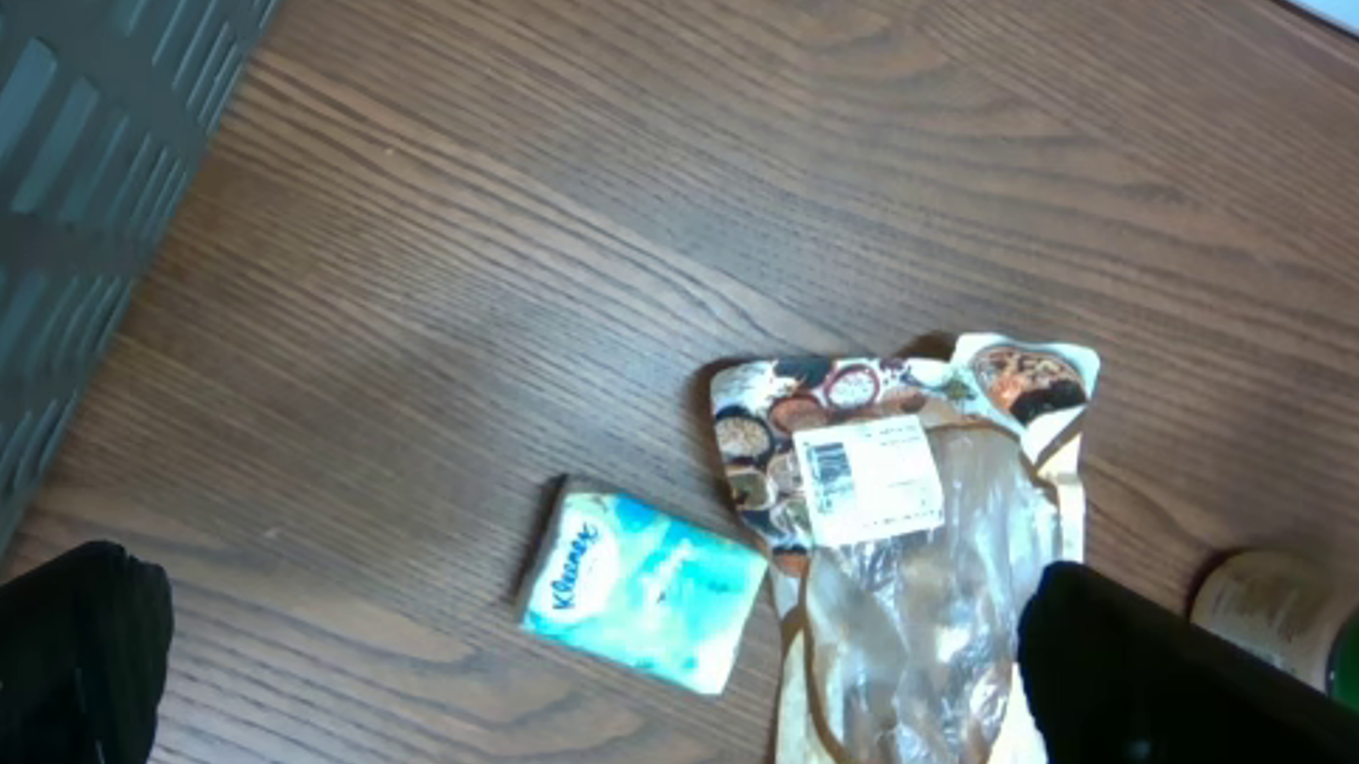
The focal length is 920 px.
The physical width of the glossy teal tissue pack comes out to 2.0 in.
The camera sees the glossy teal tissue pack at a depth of 12.2 in.
